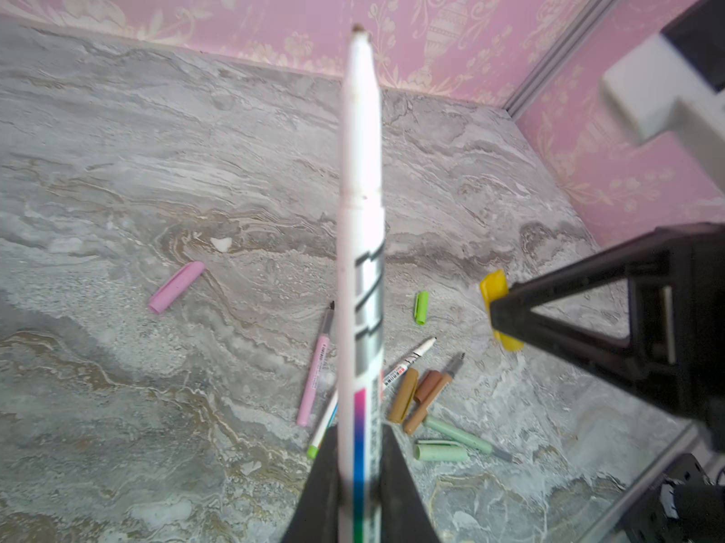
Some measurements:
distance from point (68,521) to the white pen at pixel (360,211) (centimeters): 29.5
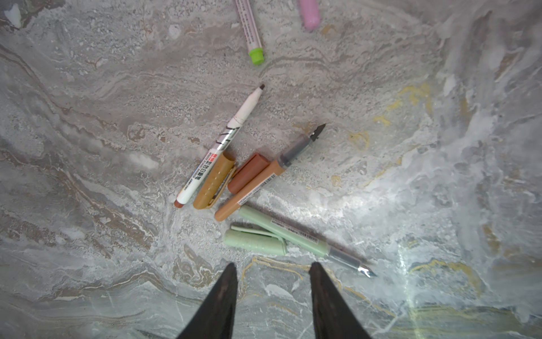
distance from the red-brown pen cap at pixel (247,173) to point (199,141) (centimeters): 5.4
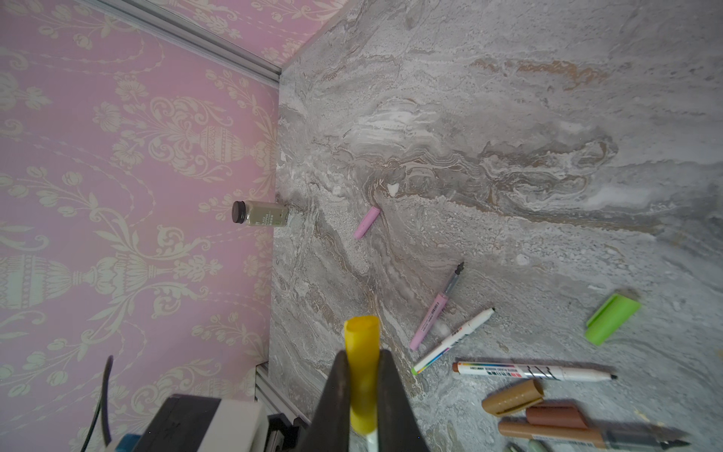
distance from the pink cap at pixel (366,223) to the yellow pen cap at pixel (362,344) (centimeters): 29.6
